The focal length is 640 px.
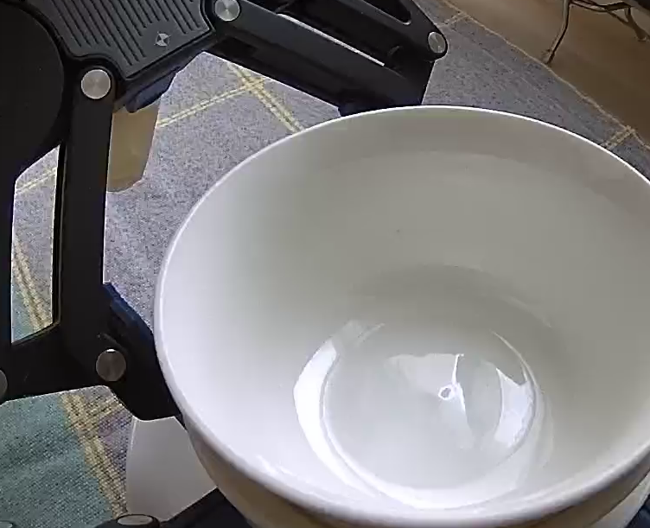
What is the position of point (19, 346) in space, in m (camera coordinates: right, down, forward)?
(-0.067, 0.016, 0.129)

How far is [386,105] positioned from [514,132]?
47 millimetres

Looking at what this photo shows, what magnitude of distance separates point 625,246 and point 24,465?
0.22 metres

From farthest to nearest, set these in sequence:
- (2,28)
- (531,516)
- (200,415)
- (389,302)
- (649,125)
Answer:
(649,125) → (389,302) → (2,28) → (200,415) → (531,516)

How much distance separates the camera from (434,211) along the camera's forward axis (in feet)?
0.51

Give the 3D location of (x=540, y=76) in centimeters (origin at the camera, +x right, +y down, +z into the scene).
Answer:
(12.7, -11.7, 36.6)

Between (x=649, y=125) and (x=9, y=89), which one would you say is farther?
(x=649, y=125)

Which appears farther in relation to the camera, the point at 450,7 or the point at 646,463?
the point at 450,7

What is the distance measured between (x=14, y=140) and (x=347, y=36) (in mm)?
98

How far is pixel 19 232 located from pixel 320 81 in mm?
196

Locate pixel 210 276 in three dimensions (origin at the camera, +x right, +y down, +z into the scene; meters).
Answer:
(-0.023, 0.002, 0.129)

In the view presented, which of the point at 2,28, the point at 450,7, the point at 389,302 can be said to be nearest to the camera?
the point at 2,28

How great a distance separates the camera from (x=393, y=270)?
157mm

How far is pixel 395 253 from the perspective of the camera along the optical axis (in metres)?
0.16

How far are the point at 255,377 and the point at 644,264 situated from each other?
3.28 inches

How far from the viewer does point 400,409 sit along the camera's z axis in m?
0.14

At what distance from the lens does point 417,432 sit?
134 mm

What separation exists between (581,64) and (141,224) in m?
0.28

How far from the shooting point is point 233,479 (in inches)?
3.80

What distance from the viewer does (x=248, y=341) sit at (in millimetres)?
134

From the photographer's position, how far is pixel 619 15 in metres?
0.42

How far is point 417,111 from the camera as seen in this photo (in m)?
0.15

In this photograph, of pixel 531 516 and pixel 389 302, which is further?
pixel 389 302
